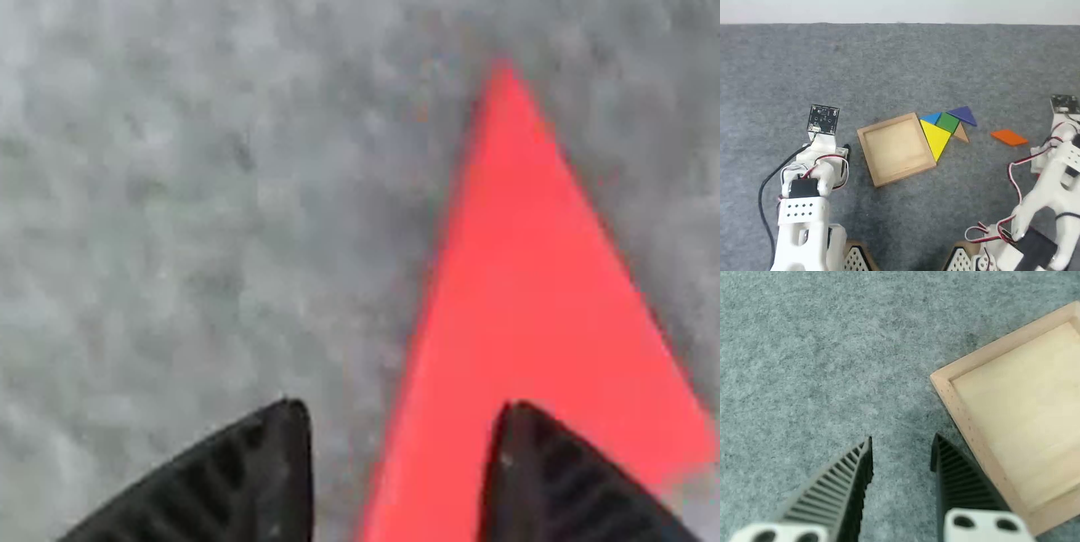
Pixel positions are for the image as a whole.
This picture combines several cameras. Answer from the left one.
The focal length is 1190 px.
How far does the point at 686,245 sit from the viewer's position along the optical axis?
17.9 cm

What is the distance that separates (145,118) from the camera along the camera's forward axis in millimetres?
169

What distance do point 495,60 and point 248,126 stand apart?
0.119ft

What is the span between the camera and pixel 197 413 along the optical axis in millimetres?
181

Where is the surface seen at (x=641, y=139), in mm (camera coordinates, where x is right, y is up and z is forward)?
(41, 19, 174)

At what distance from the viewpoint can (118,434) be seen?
0.181 metres

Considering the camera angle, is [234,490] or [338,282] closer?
[234,490]

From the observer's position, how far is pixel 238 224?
17.3 centimetres

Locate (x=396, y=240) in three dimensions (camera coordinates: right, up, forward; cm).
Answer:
(0.5, 0.4, 17.6)

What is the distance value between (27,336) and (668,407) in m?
0.096

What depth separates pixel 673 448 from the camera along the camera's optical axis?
18.4 cm

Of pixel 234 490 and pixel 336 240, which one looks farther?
pixel 336 240

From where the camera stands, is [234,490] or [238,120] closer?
[234,490]

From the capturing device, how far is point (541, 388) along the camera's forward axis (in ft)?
0.588

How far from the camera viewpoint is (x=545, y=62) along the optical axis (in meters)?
0.170

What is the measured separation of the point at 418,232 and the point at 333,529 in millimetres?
49
